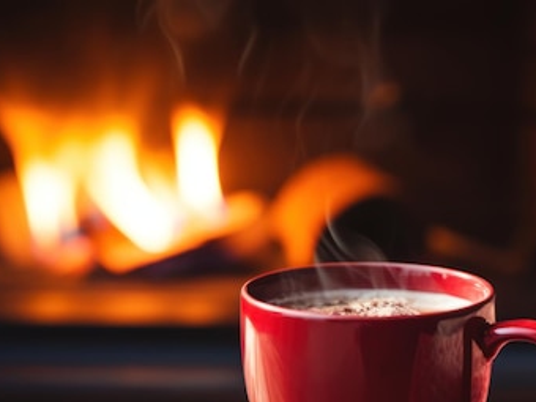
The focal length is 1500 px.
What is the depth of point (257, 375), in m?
0.534
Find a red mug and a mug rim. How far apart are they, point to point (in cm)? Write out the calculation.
Red mug: pixel (380, 387), depth ≈ 51.3 cm
Mug rim: pixel (380, 265), depth ≈ 58.3 cm
Offset across the image ≈ 4.2 cm
Depth offset = 58.3 - 51.3 = 7.0 cm
Total distance = √(offset across the image² + depth offset²) = √(4.2² + 7.0²) = 8.2 cm
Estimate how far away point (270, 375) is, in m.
0.527
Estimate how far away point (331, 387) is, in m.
0.515
